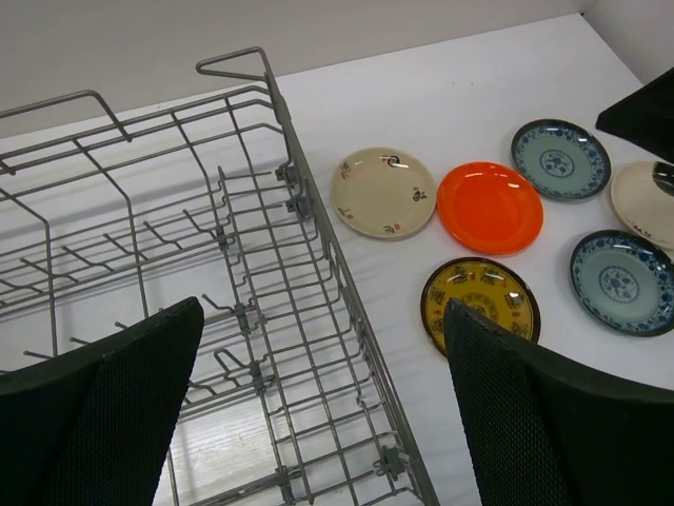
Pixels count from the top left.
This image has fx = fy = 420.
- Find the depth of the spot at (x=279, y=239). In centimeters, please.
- About 56.6 centimeters
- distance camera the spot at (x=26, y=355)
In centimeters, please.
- About 48.9 centimeters
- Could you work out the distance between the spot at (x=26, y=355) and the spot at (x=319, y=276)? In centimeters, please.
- About 36.4 centimeters
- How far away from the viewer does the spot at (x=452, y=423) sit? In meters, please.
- About 0.474 meters
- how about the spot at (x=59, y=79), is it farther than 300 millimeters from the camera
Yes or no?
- Yes
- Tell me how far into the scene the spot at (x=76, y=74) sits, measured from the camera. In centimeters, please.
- About 57.5 centimeters
